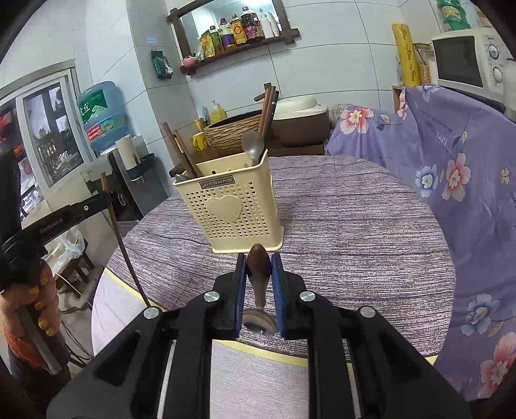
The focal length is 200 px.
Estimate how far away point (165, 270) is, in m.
0.355
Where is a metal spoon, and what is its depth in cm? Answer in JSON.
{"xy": [253, 143], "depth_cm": 28.9}
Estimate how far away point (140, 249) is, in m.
0.441
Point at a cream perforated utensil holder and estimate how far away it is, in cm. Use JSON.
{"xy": [235, 206], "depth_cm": 28.8}
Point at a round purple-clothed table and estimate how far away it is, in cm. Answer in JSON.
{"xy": [355, 232], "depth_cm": 30.9}
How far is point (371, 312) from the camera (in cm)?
6.2
